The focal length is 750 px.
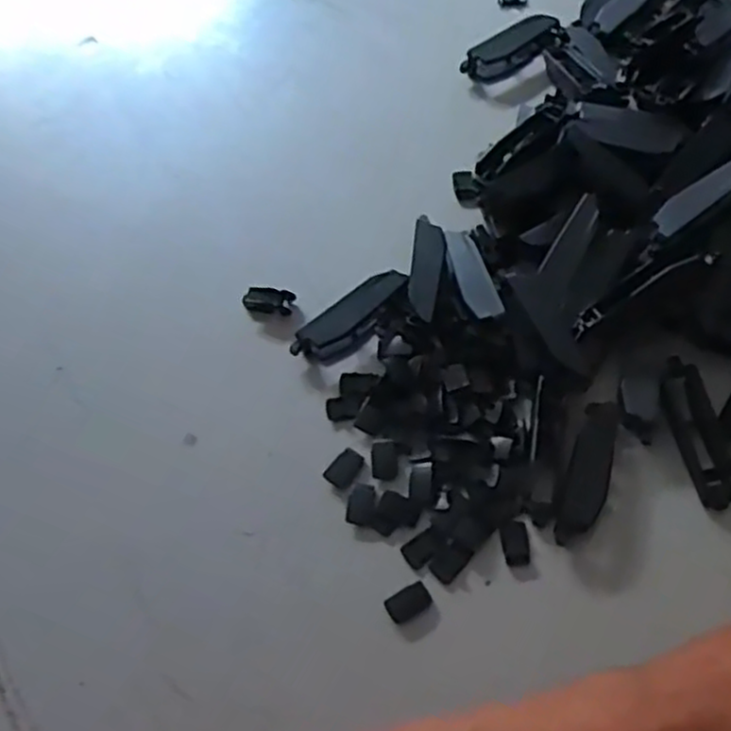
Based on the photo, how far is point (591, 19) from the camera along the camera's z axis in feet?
1.637

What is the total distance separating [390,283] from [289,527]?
0.467ft

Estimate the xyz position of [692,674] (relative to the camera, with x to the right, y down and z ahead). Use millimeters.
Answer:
(128, 121, 283)

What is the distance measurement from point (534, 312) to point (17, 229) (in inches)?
12.95

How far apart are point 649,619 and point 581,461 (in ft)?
0.258

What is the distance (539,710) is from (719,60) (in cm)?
38.9

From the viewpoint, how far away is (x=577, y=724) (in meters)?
0.279

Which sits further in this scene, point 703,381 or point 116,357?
point 116,357

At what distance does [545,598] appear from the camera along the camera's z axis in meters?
0.342

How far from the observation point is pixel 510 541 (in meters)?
0.357

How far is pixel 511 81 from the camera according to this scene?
50.2cm

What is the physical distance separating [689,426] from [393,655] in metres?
0.182

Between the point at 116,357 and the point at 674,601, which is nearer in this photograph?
the point at 674,601

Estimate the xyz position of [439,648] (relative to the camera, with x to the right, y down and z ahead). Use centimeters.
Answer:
(3.4, 12.8, 33.8)

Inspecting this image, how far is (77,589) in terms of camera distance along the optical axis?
46.2cm

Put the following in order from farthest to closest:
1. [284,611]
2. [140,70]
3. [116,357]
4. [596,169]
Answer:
[140,70] > [116,357] > [596,169] > [284,611]

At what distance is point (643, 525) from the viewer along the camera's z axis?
1.155ft

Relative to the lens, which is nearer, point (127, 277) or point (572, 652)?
point (572, 652)

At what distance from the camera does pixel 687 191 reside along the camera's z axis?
0.376 m

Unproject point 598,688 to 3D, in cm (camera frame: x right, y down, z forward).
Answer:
(9.4, 13.0, 29.4)

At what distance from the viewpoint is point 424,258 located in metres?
0.421

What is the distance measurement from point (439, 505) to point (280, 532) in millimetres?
80

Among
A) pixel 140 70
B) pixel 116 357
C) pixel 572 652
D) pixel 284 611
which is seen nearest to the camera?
pixel 572 652
